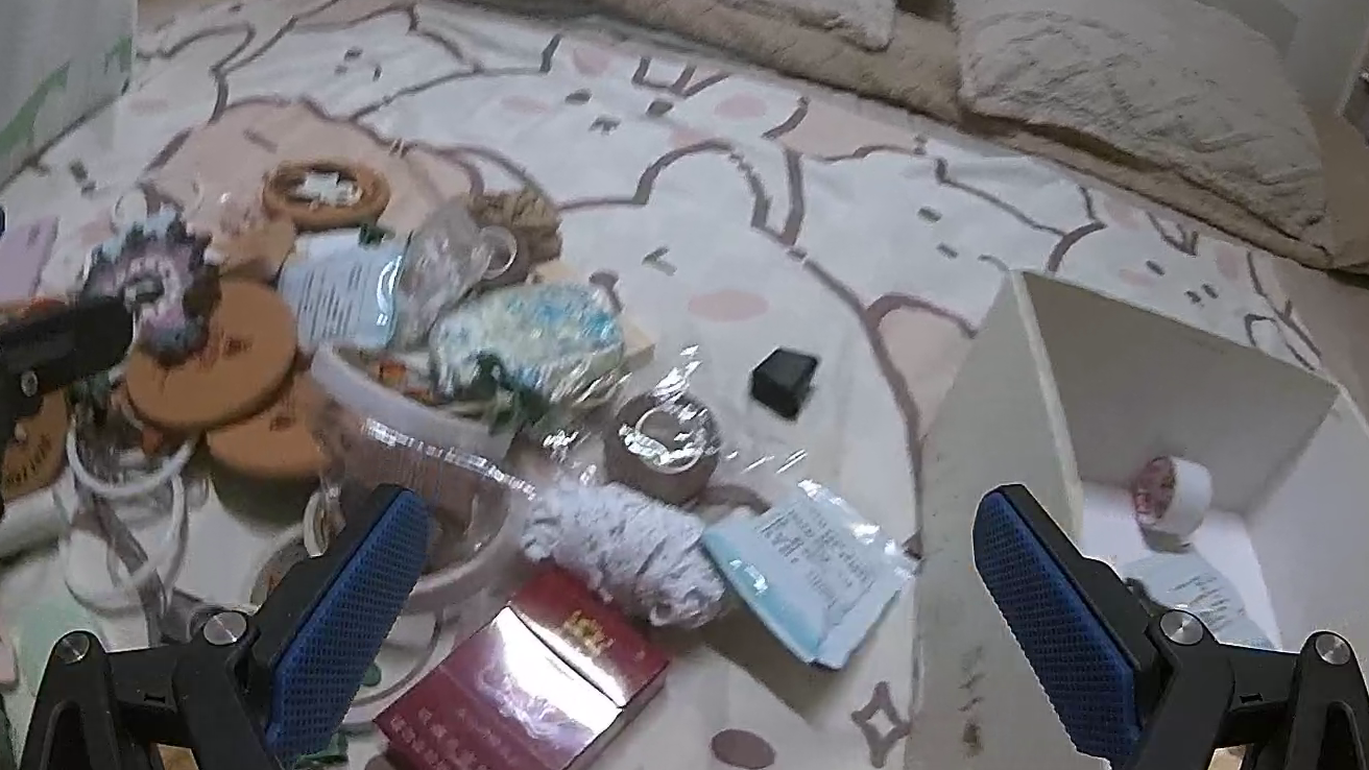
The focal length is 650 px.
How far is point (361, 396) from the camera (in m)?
0.201
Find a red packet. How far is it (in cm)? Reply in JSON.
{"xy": [533, 696], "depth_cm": 17.1}
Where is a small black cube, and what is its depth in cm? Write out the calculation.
Position in the image: (783, 380)
Edge pixels: (771, 410), (791, 350)
Apparent span = sqrt((791 - 771)^2 + (410 - 350)^2) = 63 px
Real span: about 3.2 cm
Depth = focal length * real span / apparent span = 650 * 3.2 / 63 = 33.0 cm
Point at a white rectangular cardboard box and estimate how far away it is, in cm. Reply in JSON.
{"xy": [1078, 385], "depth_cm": 28.2}
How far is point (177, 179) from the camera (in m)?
0.360
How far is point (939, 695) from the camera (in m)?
0.185
